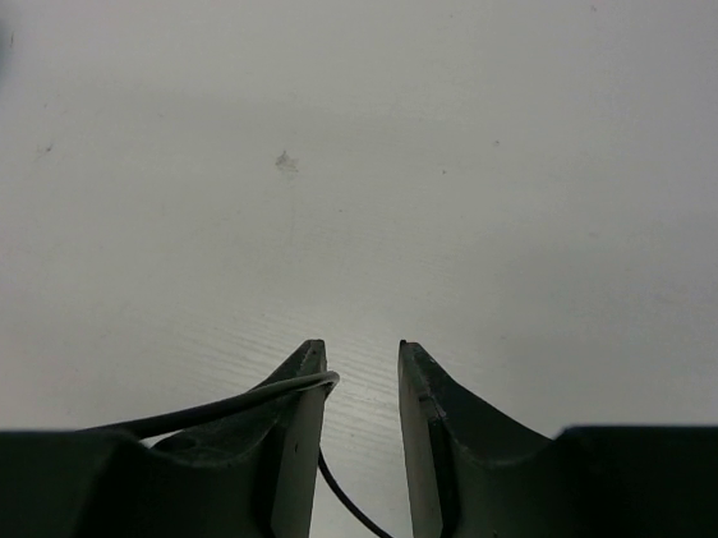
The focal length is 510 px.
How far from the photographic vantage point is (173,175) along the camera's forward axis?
0.359 m

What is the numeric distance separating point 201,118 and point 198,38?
8.0 cm

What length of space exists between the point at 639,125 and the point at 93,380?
1.239 ft

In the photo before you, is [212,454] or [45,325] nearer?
[212,454]

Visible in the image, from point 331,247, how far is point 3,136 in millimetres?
293

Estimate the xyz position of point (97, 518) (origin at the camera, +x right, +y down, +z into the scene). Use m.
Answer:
(-0.017, 0.016, 0.032)

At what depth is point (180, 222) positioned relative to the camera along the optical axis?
13.49 inches

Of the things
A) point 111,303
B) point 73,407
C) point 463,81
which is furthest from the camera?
point 463,81

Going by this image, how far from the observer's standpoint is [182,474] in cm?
4.3

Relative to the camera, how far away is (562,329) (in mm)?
278

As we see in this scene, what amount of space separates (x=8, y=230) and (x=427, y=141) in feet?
1.008

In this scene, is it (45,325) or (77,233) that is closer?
(45,325)

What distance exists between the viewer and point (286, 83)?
0.374 metres

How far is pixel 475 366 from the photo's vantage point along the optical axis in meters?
0.278

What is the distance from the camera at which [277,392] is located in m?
0.100

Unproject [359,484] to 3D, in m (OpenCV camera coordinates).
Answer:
(0.000, 0.115, 0.264)

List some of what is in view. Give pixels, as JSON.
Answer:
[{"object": "cable", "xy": [211, 412]}]

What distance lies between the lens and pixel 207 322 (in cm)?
31.2
